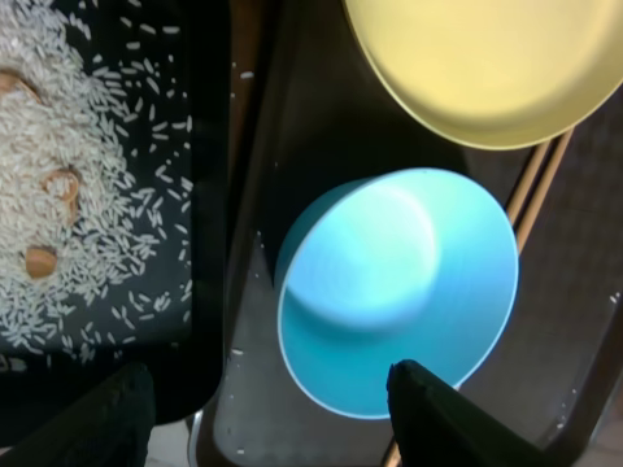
Question: Identify whether the light blue bowl at (399, 260) is left or right of the gripper in the image. Format: JSON
Answer: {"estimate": "right"}

Question: In the image from the wrist camera, what shift lines the gripper up on the pale yellow plate at (500, 69) in meters? Format: JSON Use signs: + is left and down.
Answer: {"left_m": -0.122, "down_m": -0.054}

Question: How far ahead of your fingertips is the pale yellow plate at (500, 69), counting only the way the gripper faces in meters? Format: JSON
Answer: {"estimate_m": 0.165}

Question: Along the gripper's pointing direction, would the light blue bowl at (399, 260) lie beyond a 0.09 metres advance? Format: JSON
Answer: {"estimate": true}

